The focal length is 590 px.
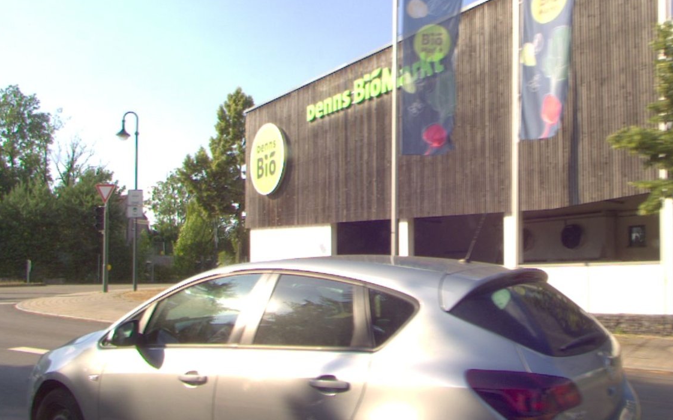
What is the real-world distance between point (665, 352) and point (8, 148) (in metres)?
69.5

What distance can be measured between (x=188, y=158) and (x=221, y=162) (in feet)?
5.00

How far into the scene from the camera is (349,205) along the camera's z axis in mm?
22120

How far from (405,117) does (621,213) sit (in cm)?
982

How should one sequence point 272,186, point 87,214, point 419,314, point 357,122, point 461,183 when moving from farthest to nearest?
point 87,214 → point 272,186 → point 357,122 → point 461,183 → point 419,314

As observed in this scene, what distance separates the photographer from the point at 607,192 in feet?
43.5

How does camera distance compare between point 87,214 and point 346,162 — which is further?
point 87,214

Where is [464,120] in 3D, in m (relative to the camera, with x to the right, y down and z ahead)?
(3.85, -2.56, 17.38)

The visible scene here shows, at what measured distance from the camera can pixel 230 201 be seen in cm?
3039

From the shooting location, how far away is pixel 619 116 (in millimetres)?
13159

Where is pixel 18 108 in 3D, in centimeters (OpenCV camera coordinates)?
(-3172, -977, 6578)

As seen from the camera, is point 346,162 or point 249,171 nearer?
point 346,162

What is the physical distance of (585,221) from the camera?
19.7 m

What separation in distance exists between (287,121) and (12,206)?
25733 mm

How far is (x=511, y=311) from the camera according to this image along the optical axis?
238cm

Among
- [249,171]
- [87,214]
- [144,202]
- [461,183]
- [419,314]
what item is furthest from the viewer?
[87,214]

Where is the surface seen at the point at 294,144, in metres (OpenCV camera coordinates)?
(-1.67, -2.66, 25.68)

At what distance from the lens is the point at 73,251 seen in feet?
143

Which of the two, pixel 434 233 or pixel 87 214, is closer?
pixel 434 233

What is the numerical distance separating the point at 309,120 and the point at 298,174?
226 centimetres

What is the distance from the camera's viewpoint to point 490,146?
16.4 meters

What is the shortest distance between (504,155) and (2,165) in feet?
199

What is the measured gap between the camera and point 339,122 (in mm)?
23010
